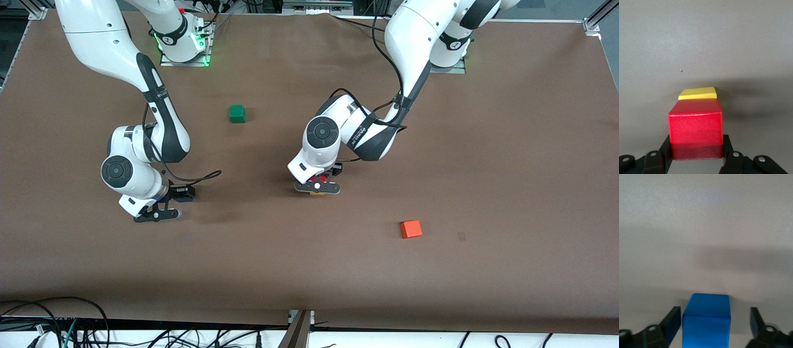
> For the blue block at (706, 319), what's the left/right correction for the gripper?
9 millimetres to the left
